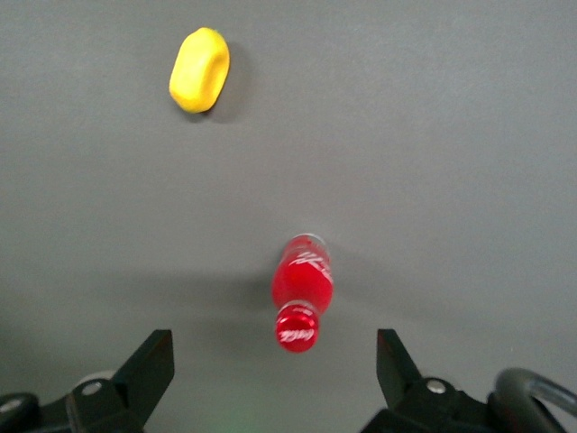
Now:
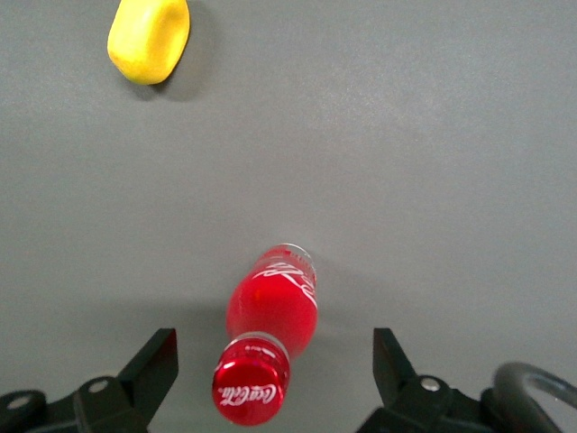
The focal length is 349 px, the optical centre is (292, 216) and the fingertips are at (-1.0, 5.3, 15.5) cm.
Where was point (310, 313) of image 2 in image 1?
[328, 289]
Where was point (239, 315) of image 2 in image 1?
[283, 289]
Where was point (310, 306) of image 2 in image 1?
[328, 284]
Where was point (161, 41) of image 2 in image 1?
[209, 80]
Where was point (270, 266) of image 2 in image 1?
[299, 255]
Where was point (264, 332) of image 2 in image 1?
[303, 300]
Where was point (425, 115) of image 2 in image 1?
[417, 133]
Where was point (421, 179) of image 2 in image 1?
[413, 183]
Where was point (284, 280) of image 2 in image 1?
[310, 266]
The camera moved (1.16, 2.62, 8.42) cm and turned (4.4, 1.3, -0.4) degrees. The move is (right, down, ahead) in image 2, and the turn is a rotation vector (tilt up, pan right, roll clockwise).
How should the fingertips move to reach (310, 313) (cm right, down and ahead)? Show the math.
Match in image 1: (328, 289)
Lens distortion: small
Corrected for the turn = (328, 289) rotated by (-4.4, -1.3, 0.4) degrees = (320, 318)
Parallax in x = 320 − 310 = 10 px
Pixels from centre = 320 − 292 = 28 px
Depth = (focal length × move right − pixels from centre × move ahead) ÷ parallax = (349 × 1.16 − 28 × 8.42) ÷ 10 = (404.84 − 235.76) ÷ 10 = 169.08 ÷ 10 = 16.9 cm
Right of the camera = (x − centre x) × depth ÷ focal length = (310 − 292) × 16.9 ÷ 349 = 0.9 cm
Down from the camera = (y − centre y) × depth ÷ focal length = (313 − 216) × 16.9 ÷ 349 = 4.7 cm
From the fingertips = (right, down, depth) − fingertips = (0.9, 4.7, 16.9) − (-1.0, 5.3, 15.5) = (1.9, -0.6, 1.4) cm
Is that point where the fingertips would close? maybe
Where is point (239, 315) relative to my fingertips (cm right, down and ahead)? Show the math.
Match in image 1: (283, 289)
Lens distortion: small
Corrected for the turn = (283, 289) rotated by (-4.4, -1.3, 0.4) degrees = (274, 317)
Parallax in x = 274 − 239 = 35 px
Pixels from centre = 274 − 292 = -18 px
Depth = (focal length × move right − pixels from centre × move ahead) ÷ parallax = (349 × 1.16 − (-18) × 8.42) ÷ 35 = (404.84 − (-151.56)) ÷ 35 = 556.4 ÷ 35 = 15.9 cm
Right of the camera = (x − centre x) × depth ÷ focal length = (239 − 292) × 15.9 ÷ 349 = -2.4 cm
Down from the camera = (y − centre y) × depth ÷ focal length = (315 − 216) × 15.9 ÷ 349 = 4.5 cm
From the fingertips = (right, down, depth) − fingertips = (-2.4, 4.5, 15.9) − (-1.0, 5.3, 15.5) = (-1.4, -0.8, 0.4) cm
Is that point where the fingertips would close? maybe
